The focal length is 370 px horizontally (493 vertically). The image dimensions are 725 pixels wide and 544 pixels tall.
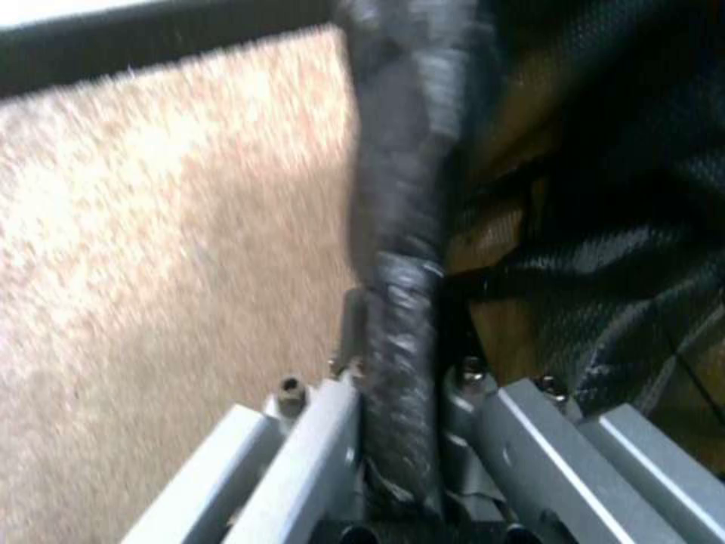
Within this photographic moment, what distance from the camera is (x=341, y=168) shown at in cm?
36.2

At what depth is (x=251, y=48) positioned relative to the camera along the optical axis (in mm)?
389

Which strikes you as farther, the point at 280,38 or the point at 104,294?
the point at 280,38

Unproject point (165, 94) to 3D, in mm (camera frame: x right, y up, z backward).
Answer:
(-193, 134, -361)

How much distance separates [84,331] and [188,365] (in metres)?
0.084

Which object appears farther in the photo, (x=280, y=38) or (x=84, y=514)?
(x=280, y=38)

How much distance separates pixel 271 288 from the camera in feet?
1.048

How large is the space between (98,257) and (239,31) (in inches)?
8.34

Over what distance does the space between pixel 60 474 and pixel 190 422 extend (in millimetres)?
88

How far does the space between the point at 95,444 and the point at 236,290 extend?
130mm

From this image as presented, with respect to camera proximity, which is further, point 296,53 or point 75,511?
point 296,53

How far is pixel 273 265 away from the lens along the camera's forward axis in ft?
1.067

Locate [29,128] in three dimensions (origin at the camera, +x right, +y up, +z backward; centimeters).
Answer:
(-30.3, 10.2, -33.3)

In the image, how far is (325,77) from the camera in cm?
39.0

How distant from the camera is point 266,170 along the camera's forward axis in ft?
1.149

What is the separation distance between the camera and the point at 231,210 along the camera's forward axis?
0.334 metres

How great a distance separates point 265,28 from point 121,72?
0.473ft

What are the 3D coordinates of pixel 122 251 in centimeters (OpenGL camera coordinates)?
(-20.4, 1.6, -31.2)

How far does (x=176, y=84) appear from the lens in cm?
36.6

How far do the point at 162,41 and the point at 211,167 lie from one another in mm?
109

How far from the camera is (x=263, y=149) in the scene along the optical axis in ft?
1.167
